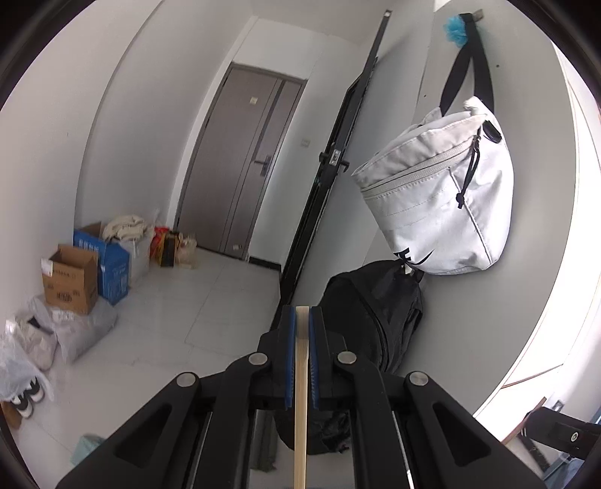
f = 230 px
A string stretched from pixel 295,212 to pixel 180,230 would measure 123cm.
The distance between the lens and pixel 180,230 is 223cm.
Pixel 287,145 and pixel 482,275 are 217cm apart.
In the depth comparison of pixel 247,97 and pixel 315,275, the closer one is pixel 315,275.
